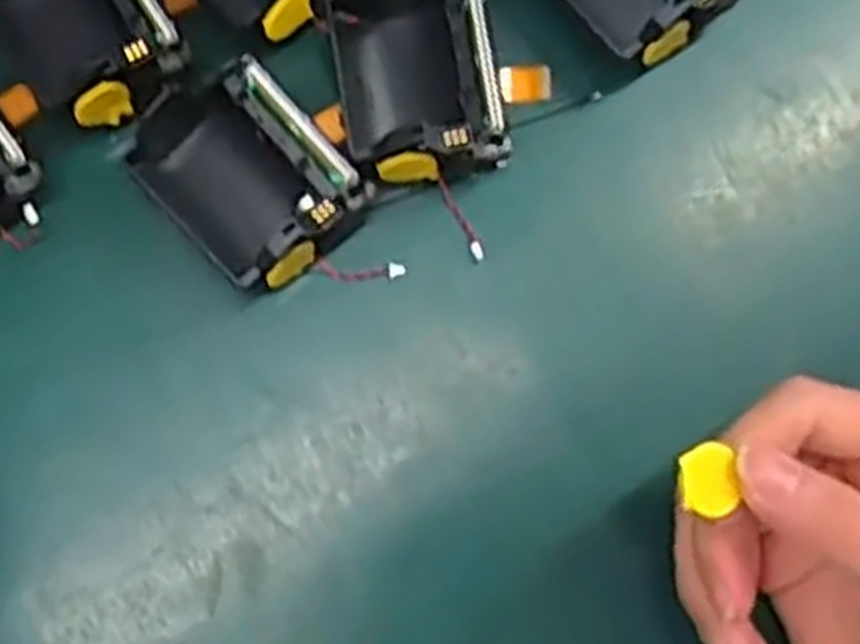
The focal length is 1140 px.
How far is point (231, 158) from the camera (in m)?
0.368
